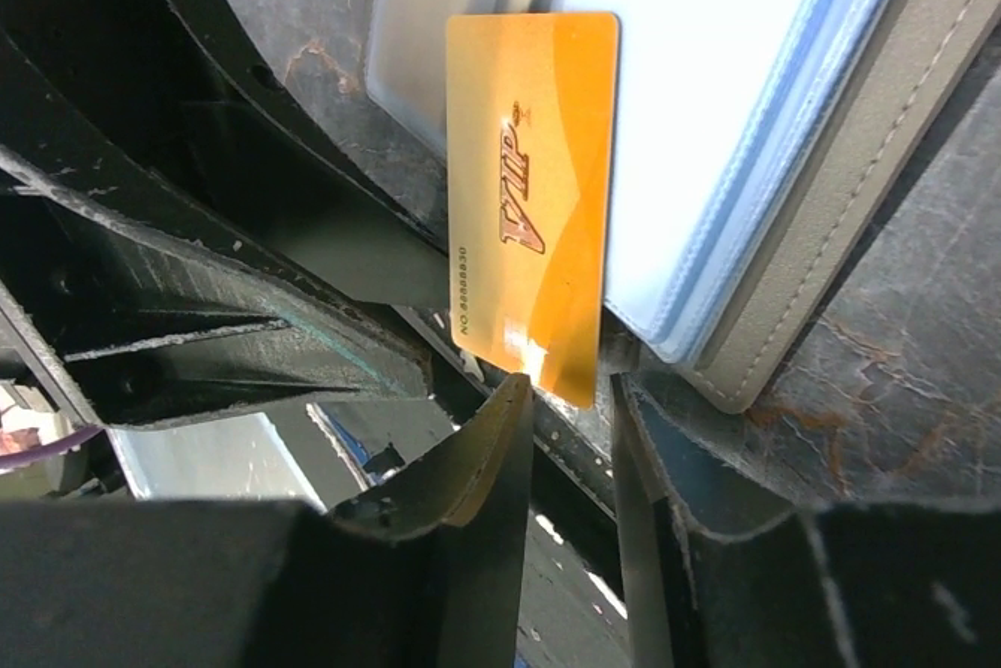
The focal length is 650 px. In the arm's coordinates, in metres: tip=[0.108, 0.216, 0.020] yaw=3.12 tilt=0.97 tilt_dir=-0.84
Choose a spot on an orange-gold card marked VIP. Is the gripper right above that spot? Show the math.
Orange-gold card marked VIP: at (529, 62)
Going straight down, the gripper lands at: (576, 384)
Gap right in the picture ≈ -0.010 m
Gap up in the picture ≈ 0.072 m
Picture right, in the arm's axes = (cos(yaw), sin(yaw)) = (cos(3.12), sin(3.12)) = (-1.000, 0.022)
Picture up, in the arm's axes = (-sin(yaw), cos(yaw)) = (-0.022, -1.000)
Move = gap right × picture right + gap up × picture up = -0.010 × (-1.000, 0.022) + 0.072 × (-0.022, -1.000) = (0.008, -0.072) m
Goal = tip + move = (0.108, 0.216) + (0.008, -0.072) = (0.116, 0.144) m
Length of the move = √(0.008² + (-0.072)²) = 0.072 m
Lined up (within 0.02 m)? 0.072 ≥ 0.02, so no
